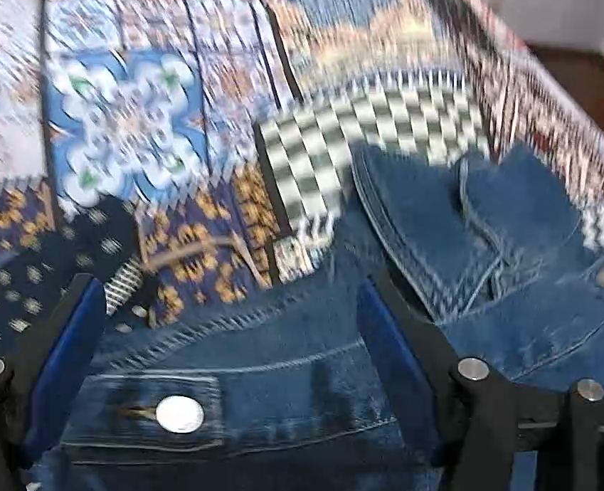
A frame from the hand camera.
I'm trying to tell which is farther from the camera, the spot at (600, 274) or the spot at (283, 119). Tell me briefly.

Looks like the spot at (283, 119).

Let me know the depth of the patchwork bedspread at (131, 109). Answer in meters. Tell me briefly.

Around 0.310 m.

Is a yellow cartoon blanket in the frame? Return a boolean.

false

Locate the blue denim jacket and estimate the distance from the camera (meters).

(515, 250), 0.238 m

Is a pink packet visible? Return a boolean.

false

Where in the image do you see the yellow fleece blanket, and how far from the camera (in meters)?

I can't spot any yellow fleece blanket.

